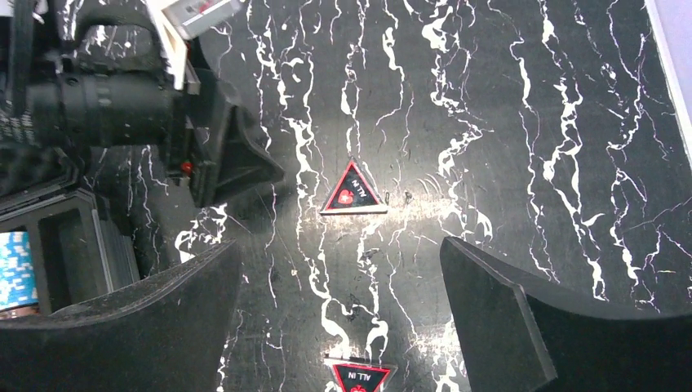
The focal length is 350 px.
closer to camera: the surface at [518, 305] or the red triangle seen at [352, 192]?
surface at [518, 305]
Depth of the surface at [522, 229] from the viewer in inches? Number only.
14.0
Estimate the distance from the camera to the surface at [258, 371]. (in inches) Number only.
13.6
